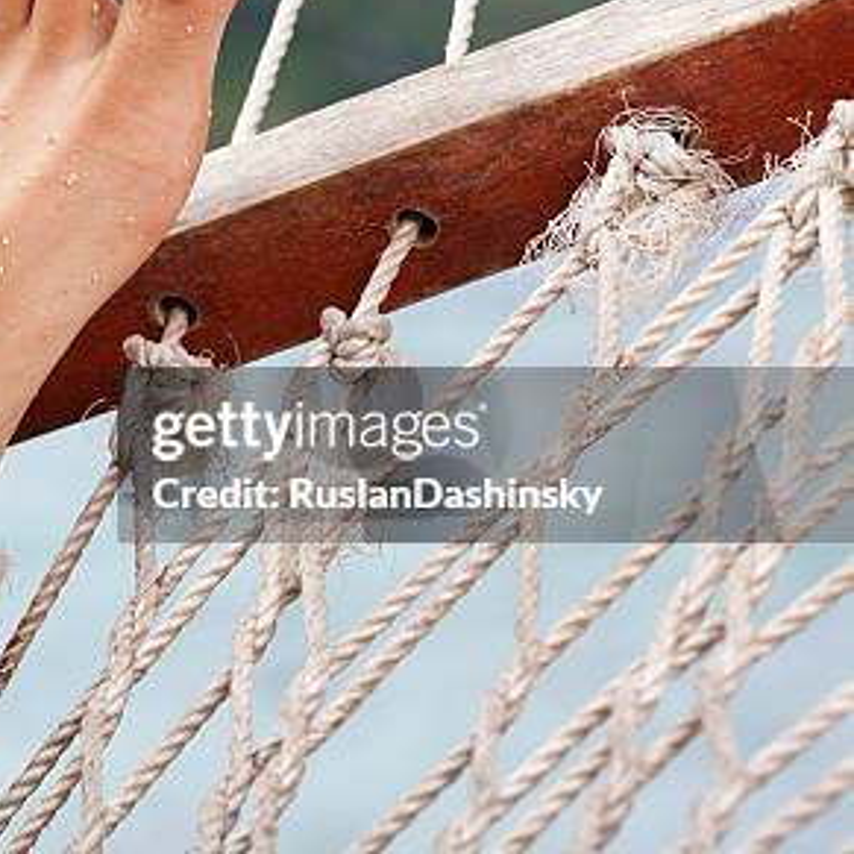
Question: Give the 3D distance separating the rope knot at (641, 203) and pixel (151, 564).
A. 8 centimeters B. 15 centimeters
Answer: B.

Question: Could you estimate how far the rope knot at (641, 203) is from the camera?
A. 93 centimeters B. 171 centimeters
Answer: A.

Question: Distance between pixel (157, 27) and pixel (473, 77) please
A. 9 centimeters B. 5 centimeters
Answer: A.

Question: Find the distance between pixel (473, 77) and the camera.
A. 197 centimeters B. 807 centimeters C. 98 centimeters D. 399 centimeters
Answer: C.

